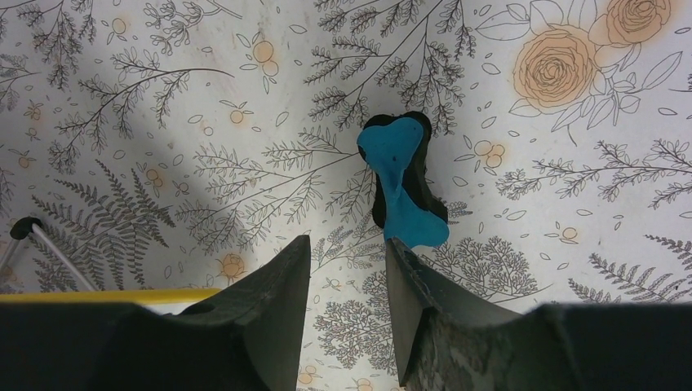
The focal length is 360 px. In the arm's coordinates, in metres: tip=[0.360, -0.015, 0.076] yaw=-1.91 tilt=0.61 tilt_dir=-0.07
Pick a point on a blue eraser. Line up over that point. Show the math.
Blue eraser: at (396, 174)
Spot straight below the gripper: (369, 193)
Error right in the picture ≈ 0.017 m
Error up in the picture ≈ 0.019 m
Picture right, in the arm's axes = (cos(yaw), sin(yaw)) = (cos(-1.91), sin(-1.91)) = (-0.333, -0.943)
Picture up, in the arm's axes = (-sin(yaw), cos(yaw)) = (0.943, -0.333)
Move = error right · picture right + error up · picture up = 0.017 · (-0.333, -0.943) + 0.019 · (0.943, -0.333) = (0.012, -0.022) m
Goal = tip + move = (0.360, -0.015) + (0.012, -0.022) = (0.372, -0.037) m
Length of the move = √(0.012² + (-0.022)²) = 0.025 m
Lined up already (within 0.02 m)? 0.025 ≥ 0.02, so no
